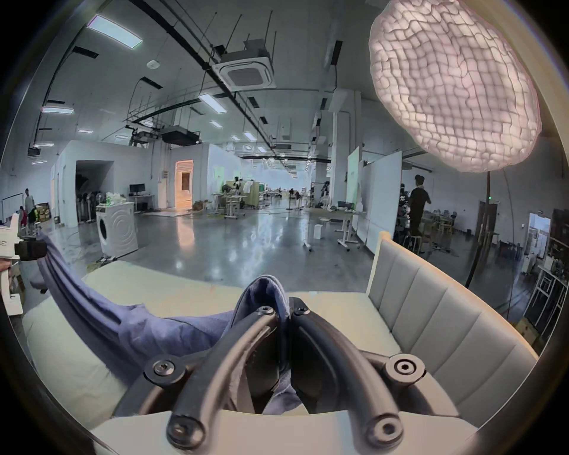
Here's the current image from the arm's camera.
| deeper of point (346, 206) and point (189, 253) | point (346, 206) |
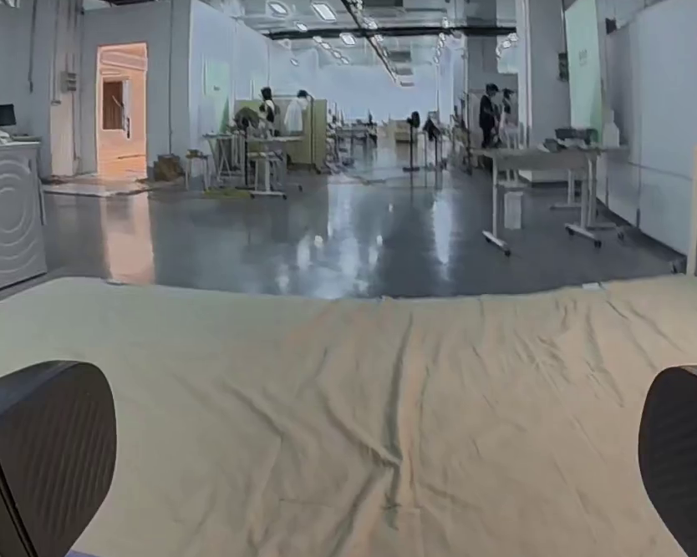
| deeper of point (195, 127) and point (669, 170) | point (195, 127) |
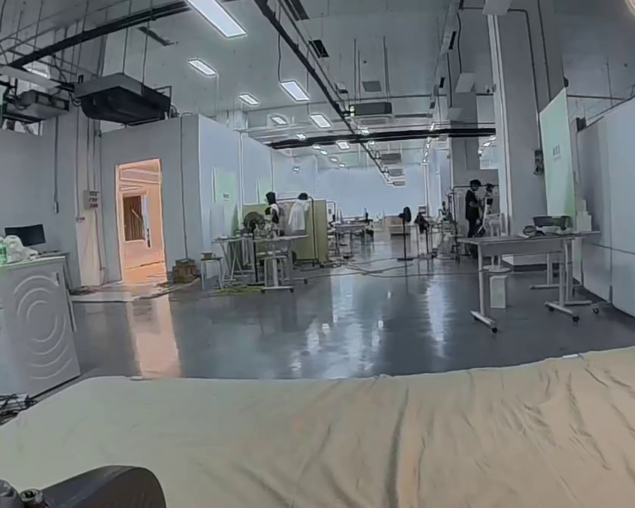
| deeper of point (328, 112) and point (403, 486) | point (328, 112) |
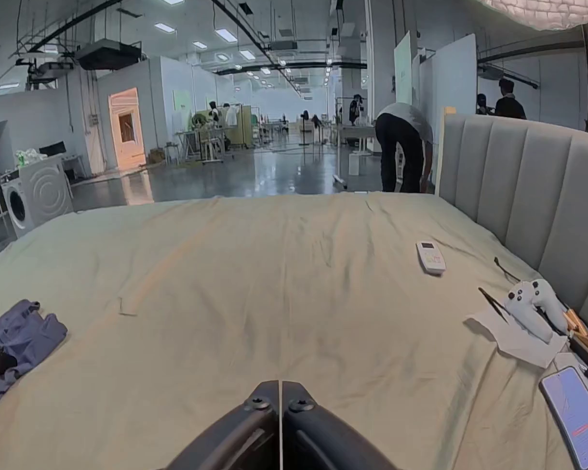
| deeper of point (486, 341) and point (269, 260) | point (269, 260) |
